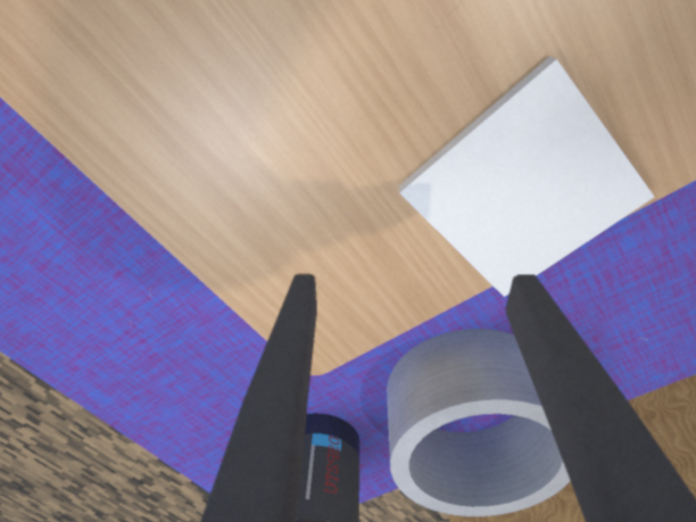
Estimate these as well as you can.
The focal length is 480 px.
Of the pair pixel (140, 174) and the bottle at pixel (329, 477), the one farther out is the bottle at pixel (329, 477).
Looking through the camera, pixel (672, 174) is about twenty centimetres away.
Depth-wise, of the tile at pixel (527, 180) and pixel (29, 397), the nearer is the tile at pixel (527, 180).
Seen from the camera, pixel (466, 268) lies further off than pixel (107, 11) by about six centimetres.
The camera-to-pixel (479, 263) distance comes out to twenty-two centimetres.
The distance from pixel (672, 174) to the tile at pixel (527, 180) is six centimetres.
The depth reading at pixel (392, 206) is twenty-one centimetres.
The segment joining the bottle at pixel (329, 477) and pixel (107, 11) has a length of twenty-four centimetres.
